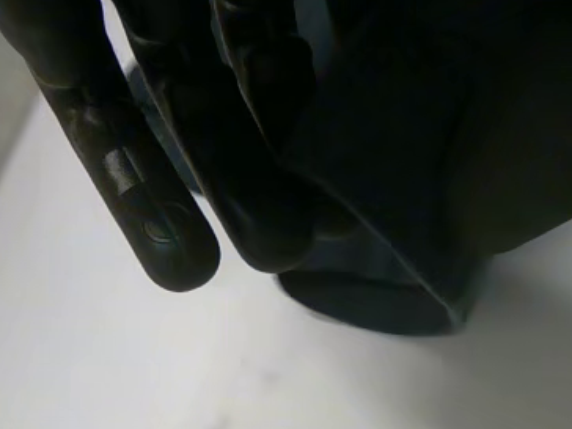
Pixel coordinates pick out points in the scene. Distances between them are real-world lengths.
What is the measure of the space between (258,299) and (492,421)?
0.158 metres

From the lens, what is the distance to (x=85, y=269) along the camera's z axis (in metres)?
0.513

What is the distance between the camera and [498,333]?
23.6cm

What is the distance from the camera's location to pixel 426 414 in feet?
0.798

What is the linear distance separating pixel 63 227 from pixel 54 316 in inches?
3.71

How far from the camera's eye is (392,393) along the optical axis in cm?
25.9

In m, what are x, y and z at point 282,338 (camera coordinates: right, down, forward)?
(-0.002, 0.065, 0.320)

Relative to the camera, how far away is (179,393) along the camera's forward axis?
363 mm

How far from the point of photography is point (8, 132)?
0.786m

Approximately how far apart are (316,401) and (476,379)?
84mm

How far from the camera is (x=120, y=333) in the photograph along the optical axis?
1.429ft

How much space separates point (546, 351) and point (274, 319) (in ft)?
0.497

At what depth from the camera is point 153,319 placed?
413 millimetres

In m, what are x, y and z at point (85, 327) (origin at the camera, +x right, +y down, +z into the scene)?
(-0.151, 0.086, 0.475)

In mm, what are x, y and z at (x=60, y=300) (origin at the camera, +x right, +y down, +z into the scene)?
(-186, 73, 524)

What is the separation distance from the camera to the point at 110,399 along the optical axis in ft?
1.359

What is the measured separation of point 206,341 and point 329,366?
0.099 m

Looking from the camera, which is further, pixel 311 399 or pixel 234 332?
pixel 234 332

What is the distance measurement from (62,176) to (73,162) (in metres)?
0.020
